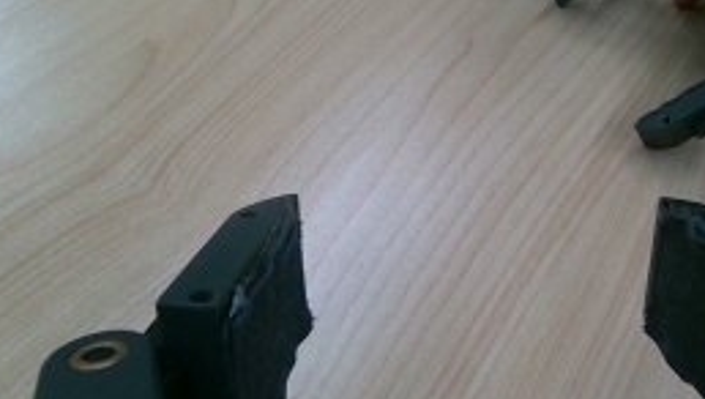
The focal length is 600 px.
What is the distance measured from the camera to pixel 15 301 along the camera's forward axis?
0.599ft

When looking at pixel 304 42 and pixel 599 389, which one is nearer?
pixel 599 389

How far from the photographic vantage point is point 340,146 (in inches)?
8.77

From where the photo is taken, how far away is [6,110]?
0.716 feet

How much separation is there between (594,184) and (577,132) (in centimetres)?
2.6

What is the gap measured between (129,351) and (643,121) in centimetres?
21.4

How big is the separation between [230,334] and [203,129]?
0.520 feet

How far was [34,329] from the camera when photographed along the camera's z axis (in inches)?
7.03

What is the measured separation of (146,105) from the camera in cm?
22.5

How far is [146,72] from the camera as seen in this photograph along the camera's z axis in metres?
0.233

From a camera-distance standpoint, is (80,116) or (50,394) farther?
(80,116)

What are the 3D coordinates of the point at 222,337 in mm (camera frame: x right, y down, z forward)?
(-15, 17, 72)

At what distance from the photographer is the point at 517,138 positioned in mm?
233

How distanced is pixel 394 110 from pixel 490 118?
3.9 centimetres

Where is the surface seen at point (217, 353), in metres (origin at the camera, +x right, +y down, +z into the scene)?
(-0.016, 0.019, 0.073)

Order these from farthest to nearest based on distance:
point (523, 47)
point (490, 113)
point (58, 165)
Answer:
point (523, 47), point (490, 113), point (58, 165)

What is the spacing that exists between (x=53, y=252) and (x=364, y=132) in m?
0.111

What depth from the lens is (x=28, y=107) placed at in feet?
0.722

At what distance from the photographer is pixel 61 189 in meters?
0.204

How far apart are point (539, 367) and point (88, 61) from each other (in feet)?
0.640

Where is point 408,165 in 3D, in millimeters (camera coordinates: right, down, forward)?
(21, -13, 221)

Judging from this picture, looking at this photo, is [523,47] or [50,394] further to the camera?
[523,47]

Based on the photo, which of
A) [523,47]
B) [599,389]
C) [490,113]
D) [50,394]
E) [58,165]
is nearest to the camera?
[50,394]
